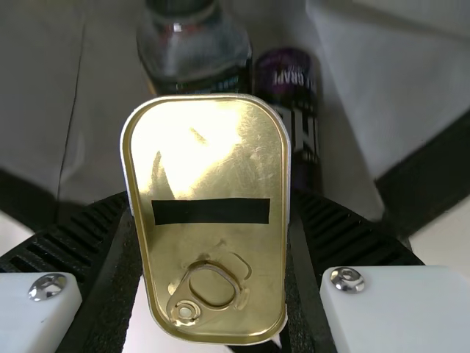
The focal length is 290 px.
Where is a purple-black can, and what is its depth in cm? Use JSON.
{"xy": [284, 80], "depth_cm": 22.5}
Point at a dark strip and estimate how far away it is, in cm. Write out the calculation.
Position in the image: (217, 209)
Edge pixels: (153, 211), (269, 210)
Size in the image = sqrt((269 - 153)^2 + (211 - 210)^2) = 116 px
Physical size: about 3.9 cm
Depth = focal length * physical size / size in the image = 290 * 3.9 / 116 = 9.8 cm
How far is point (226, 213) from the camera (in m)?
0.098
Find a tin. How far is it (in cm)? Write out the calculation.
Position in the image: (206, 158)
Edge pixels: (135, 219), (287, 219)
Size in the image = 287 - 135 = 152 px
Physical size: about 5.2 cm
Depth = focal length * physical size / size in the image = 290 * 5.2 / 152 = 9.9 cm
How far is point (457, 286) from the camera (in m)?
0.060
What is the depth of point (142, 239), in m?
0.102
